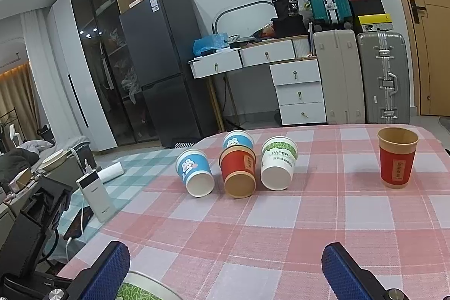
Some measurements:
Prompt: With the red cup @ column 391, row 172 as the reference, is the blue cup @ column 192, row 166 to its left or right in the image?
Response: Left.

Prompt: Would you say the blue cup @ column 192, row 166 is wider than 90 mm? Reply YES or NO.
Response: NO.

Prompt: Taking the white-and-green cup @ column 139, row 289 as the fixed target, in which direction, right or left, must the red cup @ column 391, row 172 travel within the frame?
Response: Left.

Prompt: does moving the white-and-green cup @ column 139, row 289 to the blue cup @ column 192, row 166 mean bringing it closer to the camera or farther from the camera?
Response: Farther.

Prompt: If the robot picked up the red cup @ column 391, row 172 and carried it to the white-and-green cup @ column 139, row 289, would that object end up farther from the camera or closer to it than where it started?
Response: Closer.

